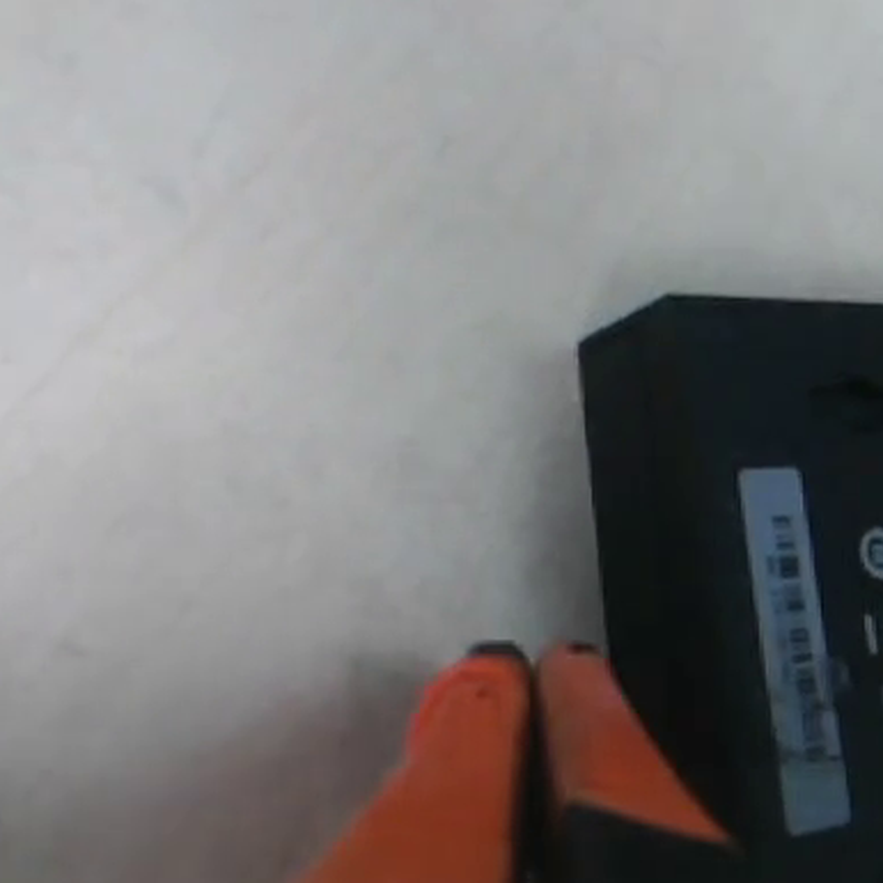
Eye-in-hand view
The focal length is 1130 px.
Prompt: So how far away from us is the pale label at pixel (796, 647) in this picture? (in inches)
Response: Approx. 5in

